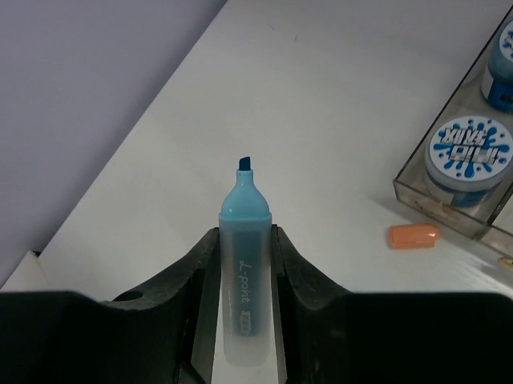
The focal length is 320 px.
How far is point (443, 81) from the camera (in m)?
0.350
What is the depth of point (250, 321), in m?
0.146
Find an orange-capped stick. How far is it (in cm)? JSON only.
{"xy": [421, 235], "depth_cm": 29.9}
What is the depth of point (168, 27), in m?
0.526
